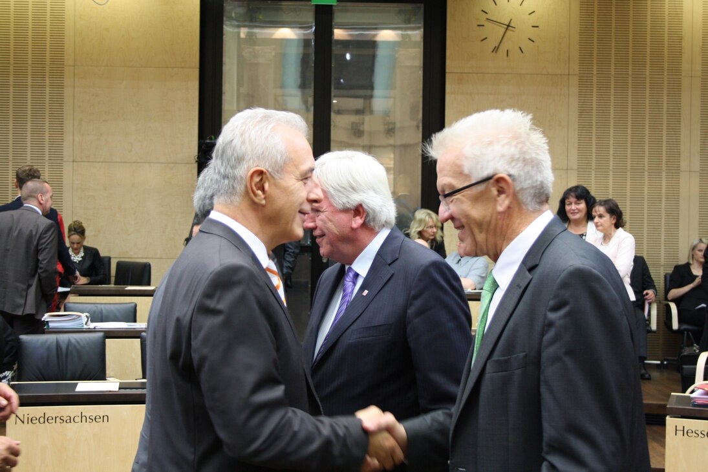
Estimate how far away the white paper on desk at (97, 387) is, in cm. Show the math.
Endpoints: (75, 387), (119, 386)
Real span ≈ 21.6 cm
Span in pixels = √((119 − 75)² + (387 − 386)²) = 44 px
Focal length ≈ 770 px
Depth = focal length × real span ÷ span in pixels = 770 × 21.6 ÷ 44 = 378.0 cm
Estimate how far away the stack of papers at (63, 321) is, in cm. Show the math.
Endpoints: (43, 320), (90, 320)
Real span ≈ 33.1 cm
Span in pixels = 90 − 43 = 47 px
Depth = focal length × real span ÷ span in pixels = 770 × 33.1 ÷ 47 = 542.3 cm
